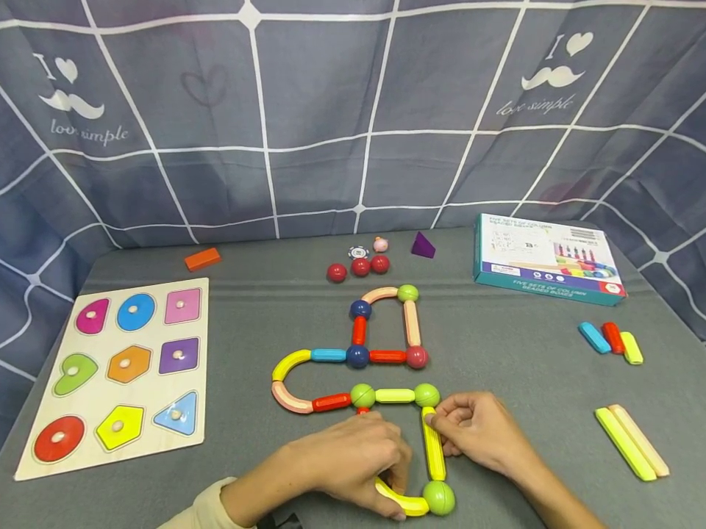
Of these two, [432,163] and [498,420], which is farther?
[432,163]

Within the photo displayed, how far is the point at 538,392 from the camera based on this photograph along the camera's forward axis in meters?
0.49

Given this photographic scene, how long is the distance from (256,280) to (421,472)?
1.302 ft

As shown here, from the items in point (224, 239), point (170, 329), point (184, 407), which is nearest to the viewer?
point (184, 407)

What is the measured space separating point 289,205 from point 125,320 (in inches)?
13.60

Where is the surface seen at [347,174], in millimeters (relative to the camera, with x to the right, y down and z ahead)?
(-11, -169, 571)

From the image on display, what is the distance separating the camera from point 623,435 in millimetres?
446

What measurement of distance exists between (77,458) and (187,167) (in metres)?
0.45

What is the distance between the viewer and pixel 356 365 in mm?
494

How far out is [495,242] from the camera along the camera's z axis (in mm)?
640

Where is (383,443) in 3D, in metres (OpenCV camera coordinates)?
(0.030, 0.205, 0.355)

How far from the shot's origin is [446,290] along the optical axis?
0.61 m

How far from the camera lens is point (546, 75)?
471mm

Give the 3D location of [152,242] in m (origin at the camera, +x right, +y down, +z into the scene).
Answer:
(-0.391, -0.047, 0.636)

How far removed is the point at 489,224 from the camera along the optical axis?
26.33 inches

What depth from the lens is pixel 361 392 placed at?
0.45 m

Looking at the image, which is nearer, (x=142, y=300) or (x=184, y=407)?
(x=184, y=407)

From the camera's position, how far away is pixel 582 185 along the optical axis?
25.96 inches

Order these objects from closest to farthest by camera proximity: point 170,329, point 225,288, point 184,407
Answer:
point 184,407 → point 170,329 → point 225,288

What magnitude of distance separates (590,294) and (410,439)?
0.40m

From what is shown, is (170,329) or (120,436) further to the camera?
(170,329)

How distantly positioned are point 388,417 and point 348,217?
38.7cm

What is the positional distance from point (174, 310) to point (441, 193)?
20.23 inches
